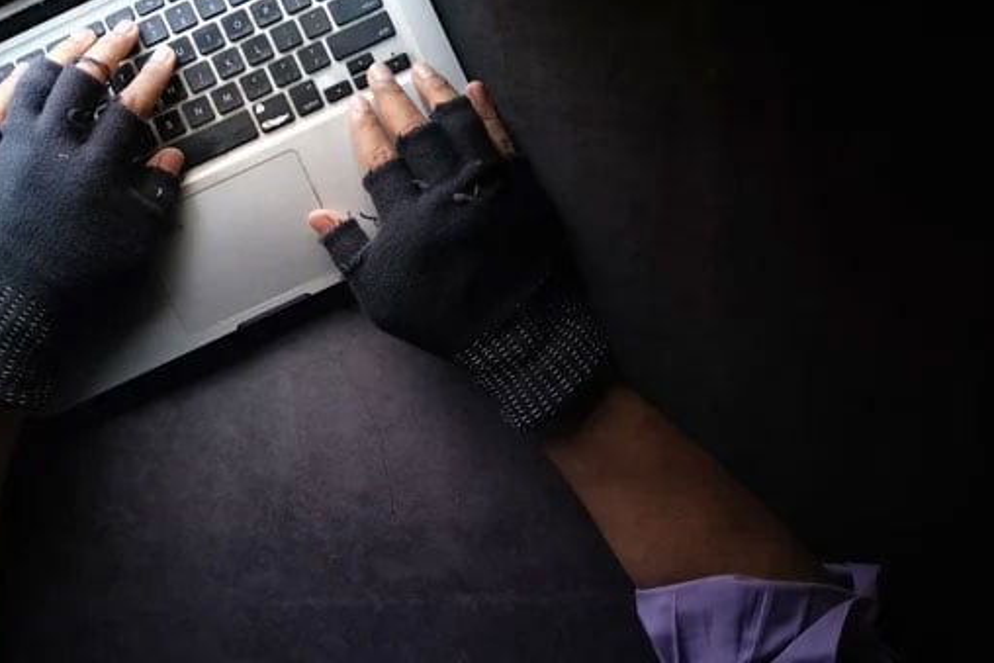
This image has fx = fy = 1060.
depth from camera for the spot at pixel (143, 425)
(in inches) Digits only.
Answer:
26.5
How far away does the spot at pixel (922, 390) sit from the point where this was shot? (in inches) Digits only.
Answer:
25.5
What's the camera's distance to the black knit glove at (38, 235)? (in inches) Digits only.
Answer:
24.0
